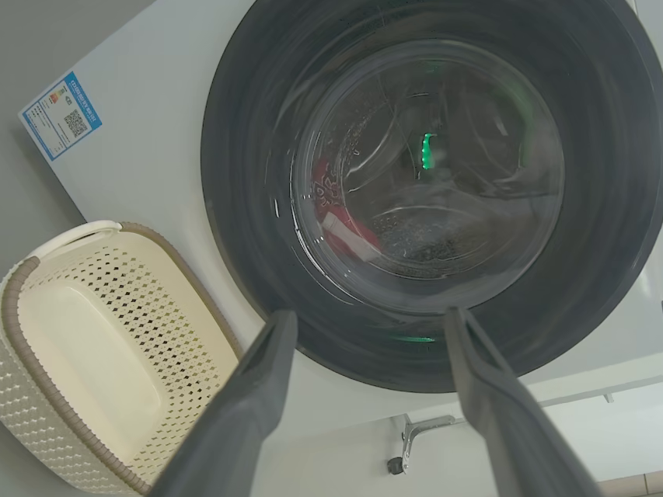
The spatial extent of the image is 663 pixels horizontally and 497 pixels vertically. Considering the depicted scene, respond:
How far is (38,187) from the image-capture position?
418 millimetres

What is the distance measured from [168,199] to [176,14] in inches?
6.64

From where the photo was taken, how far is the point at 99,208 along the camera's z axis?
0.41 metres

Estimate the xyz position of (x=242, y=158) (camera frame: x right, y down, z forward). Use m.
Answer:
(-0.079, -0.082, 0.351)

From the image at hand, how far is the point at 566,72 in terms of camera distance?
0.954 ft

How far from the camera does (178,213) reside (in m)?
0.40

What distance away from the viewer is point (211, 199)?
1.155 ft

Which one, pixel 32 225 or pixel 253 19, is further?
pixel 32 225

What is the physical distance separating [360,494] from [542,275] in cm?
85.8

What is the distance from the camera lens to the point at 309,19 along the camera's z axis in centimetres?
30.1

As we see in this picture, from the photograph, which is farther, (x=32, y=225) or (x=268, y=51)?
(x=32, y=225)

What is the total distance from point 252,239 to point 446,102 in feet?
0.73

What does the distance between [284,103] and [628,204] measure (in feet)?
1.01

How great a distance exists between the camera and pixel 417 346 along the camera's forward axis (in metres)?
0.39

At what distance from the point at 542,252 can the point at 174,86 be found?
37.4 centimetres

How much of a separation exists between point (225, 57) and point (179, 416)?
397mm

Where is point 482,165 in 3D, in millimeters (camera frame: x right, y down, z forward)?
(144, -79, 351)

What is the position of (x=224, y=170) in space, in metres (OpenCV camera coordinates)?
(-0.094, -0.069, 0.347)

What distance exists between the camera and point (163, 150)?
14.82 inches

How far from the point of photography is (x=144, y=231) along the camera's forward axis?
39.6 cm
